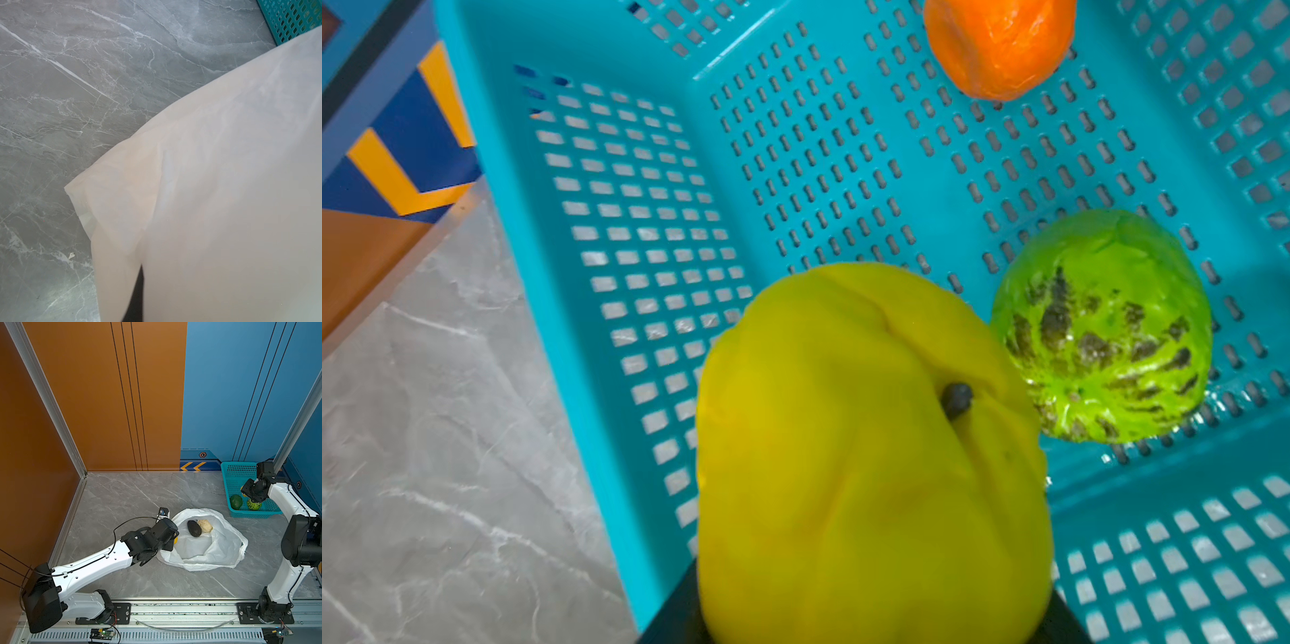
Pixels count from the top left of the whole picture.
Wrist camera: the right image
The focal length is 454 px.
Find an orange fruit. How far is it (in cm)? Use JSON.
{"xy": [1002, 4], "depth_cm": 15.4}
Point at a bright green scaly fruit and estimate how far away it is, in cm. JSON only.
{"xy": [1101, 323], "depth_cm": 12.6}
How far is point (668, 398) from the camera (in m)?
0.169
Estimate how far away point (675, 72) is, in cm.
25.2
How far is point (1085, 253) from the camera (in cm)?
13.3
